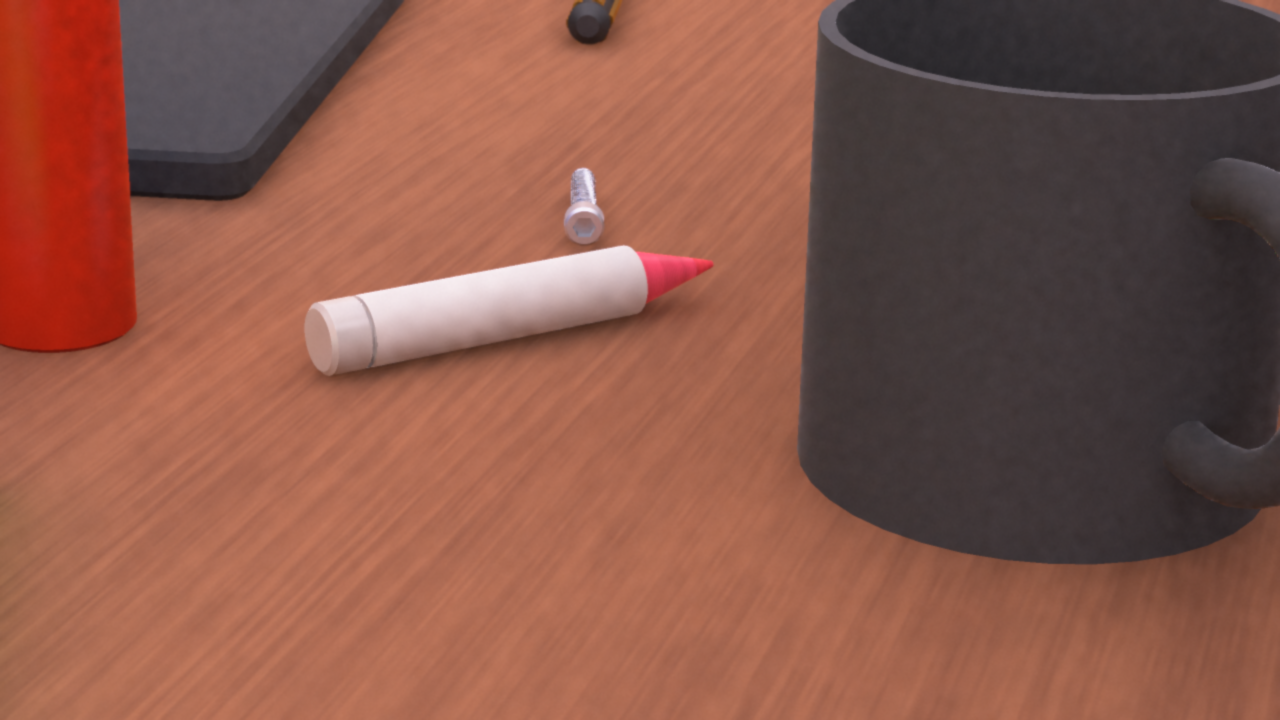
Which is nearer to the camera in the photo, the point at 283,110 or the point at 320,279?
the point at 320,279

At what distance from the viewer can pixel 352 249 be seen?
57.2 cm

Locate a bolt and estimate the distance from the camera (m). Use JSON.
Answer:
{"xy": [583, 210], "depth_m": 0.574}

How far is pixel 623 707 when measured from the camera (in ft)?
1.250

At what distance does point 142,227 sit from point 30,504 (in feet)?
0.496

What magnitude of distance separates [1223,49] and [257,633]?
0.208 m

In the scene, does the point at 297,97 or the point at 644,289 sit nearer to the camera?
the point at 644,289

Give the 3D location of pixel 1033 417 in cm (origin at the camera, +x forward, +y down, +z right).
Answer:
(42.0, 1.0, 6.6)

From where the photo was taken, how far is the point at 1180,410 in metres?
0.423

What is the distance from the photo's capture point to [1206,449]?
16.43 inches

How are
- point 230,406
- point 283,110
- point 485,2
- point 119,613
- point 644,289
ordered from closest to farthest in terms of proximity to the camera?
point 119,613, point 230,406, point 644,289, point 283,110, point 485,2

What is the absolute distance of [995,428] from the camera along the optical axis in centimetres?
42.3

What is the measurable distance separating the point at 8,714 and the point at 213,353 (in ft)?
0.481

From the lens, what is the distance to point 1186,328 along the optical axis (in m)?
0.417

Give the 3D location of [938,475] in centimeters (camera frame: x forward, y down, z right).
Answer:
(43.0, 2.0, 5.1)

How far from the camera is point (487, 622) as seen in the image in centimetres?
40.6

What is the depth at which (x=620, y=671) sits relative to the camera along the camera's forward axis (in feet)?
1.284

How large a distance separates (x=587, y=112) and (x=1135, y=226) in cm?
29.1
